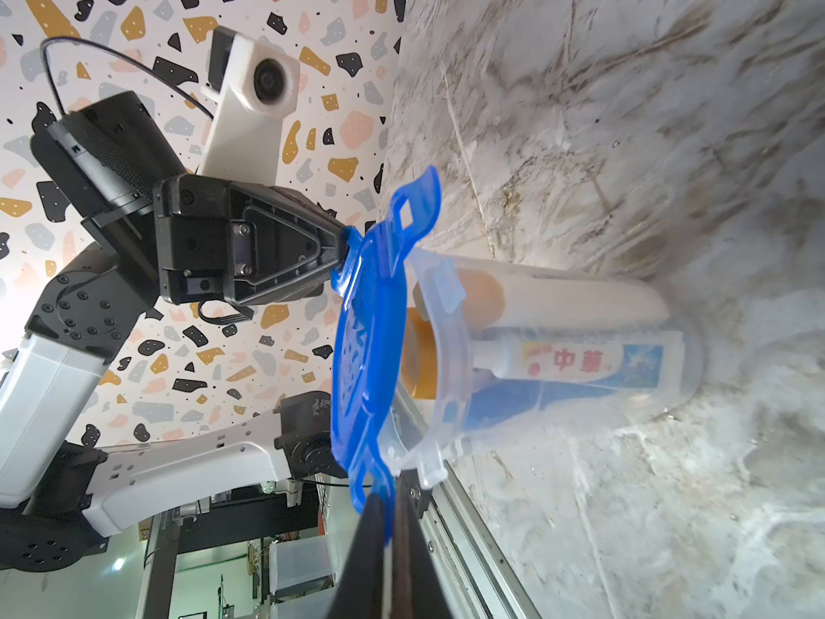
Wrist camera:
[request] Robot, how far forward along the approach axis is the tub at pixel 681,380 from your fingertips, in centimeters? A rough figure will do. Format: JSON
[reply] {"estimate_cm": 7}
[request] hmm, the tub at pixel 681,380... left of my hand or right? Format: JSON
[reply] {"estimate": "right"}
